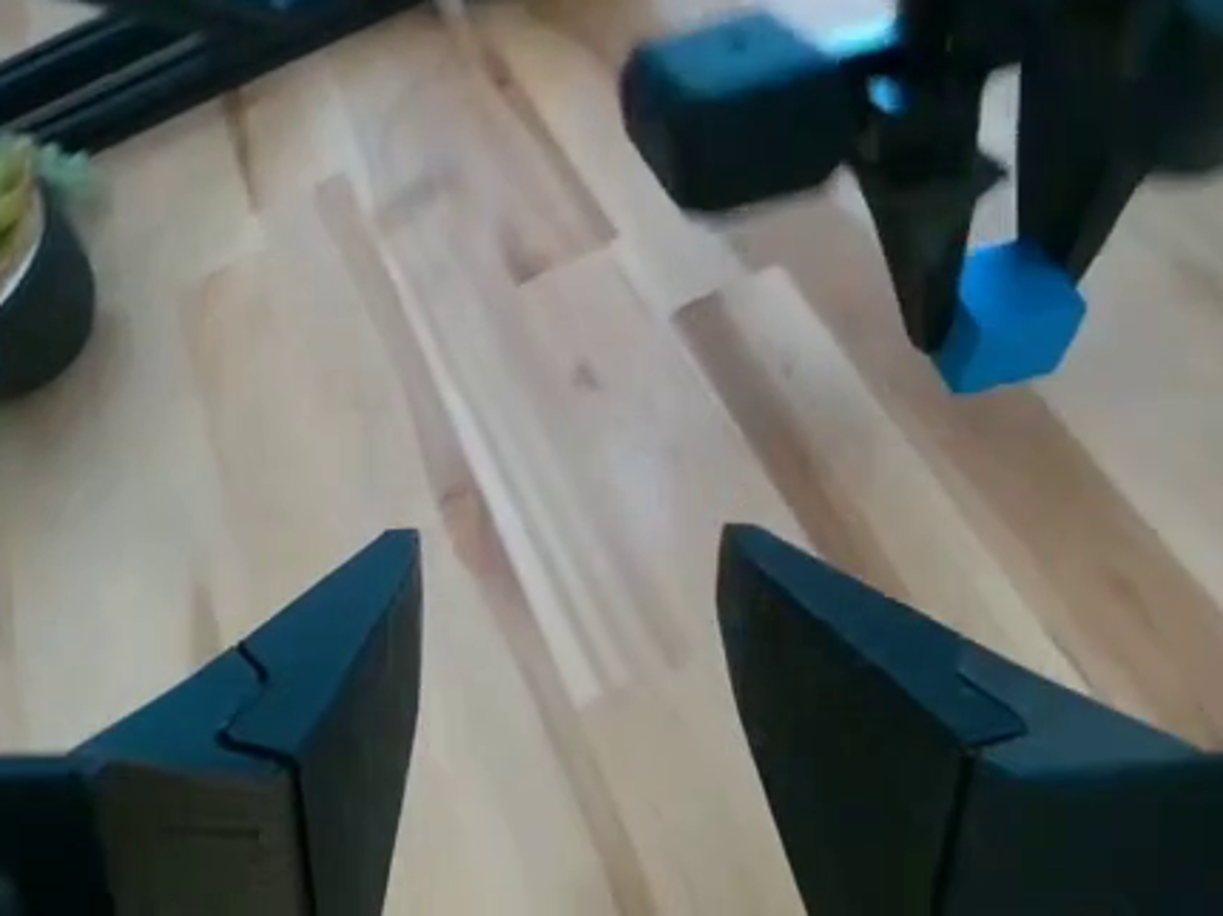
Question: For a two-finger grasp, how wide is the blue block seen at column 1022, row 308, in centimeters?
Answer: 3.3

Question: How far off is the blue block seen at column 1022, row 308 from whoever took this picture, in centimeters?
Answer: 25.1

